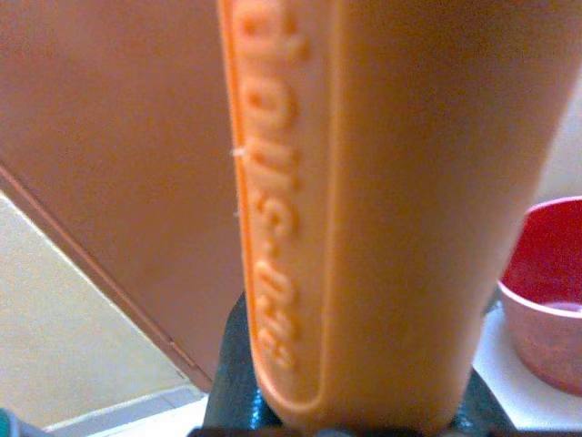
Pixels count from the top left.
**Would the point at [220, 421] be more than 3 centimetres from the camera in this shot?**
yes

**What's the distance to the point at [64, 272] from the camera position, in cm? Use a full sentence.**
The z-distance from the camera to the point at [64, 272] is 75.2 centimetres.

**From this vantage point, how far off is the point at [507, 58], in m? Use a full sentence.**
From the viewpoint of this photo, the point at [507, 58] is 0.041 metres away.

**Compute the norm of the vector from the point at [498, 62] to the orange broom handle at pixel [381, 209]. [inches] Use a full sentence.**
The 3D distance between the point at [498, 62] and the orange broom handle at pixel [381, 209] comes to 0.8 inches.

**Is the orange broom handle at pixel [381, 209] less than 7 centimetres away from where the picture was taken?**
yes

